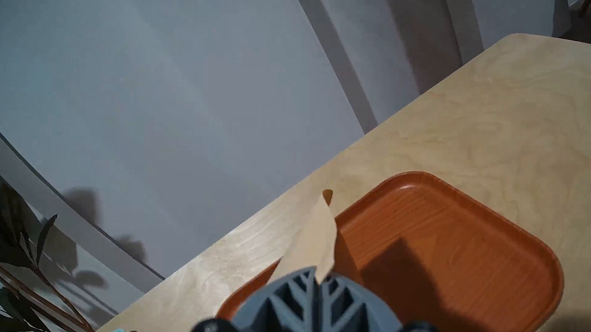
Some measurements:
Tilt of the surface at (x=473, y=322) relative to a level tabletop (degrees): 2
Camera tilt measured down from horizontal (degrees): 30
